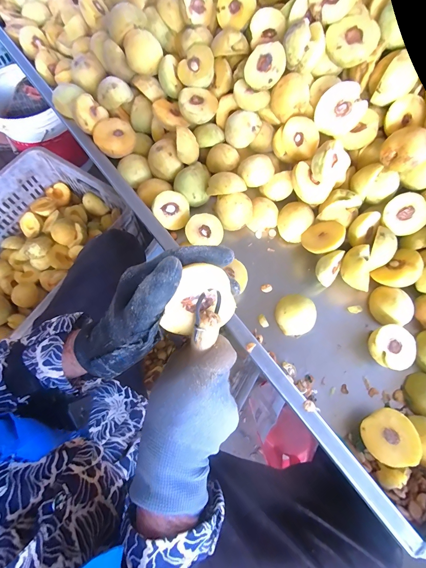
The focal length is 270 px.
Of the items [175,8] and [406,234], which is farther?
[175,8]

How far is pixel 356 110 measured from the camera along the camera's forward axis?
1.356 feet

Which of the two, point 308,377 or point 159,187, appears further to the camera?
point 159,187

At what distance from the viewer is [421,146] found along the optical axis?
0.39 m

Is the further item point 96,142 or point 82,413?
point 96,142

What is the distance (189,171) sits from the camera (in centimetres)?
46.1

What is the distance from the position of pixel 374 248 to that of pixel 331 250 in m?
0.07

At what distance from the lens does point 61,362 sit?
0.775 feet

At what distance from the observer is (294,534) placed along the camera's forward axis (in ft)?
1.10

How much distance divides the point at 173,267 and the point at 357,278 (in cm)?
32.8

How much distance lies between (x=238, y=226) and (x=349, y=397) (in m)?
0.32

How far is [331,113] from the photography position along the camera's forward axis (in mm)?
420

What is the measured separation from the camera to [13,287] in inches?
27.40

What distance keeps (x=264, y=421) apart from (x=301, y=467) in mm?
118

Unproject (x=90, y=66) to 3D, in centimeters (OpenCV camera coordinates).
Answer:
(-23.2, -41.3, 50.4)

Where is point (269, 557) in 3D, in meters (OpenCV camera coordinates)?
(0.071, 0.342, 0.332)

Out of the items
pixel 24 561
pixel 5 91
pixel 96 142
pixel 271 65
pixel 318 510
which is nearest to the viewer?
pixel 24 561

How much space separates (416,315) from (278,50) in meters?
0.47

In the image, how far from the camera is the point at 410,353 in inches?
15.15

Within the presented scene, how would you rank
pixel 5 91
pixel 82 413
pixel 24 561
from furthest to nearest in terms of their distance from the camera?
pixel 5 91
pixel 82 413
pixel 24 561

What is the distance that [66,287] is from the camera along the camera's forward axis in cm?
48.4

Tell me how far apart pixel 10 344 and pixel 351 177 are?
1.774 ft

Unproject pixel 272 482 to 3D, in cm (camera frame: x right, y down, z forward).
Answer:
(8.8, 29.4, 39.4)
